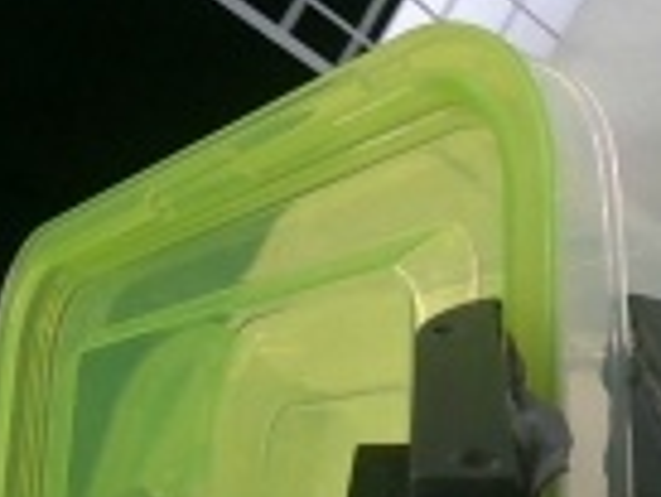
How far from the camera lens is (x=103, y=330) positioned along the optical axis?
0.230 metres

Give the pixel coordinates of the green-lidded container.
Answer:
(248, 402)

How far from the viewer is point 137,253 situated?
225 millimetres

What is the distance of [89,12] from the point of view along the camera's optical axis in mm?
1204

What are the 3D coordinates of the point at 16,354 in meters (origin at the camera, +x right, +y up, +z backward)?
(-0.064, -0.023, -0.229)

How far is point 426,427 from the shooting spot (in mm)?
85

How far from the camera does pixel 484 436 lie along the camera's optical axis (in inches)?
3.25

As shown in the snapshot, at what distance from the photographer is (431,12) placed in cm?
55.3

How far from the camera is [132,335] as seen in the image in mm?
227

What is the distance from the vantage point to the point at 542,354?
10.3 cm
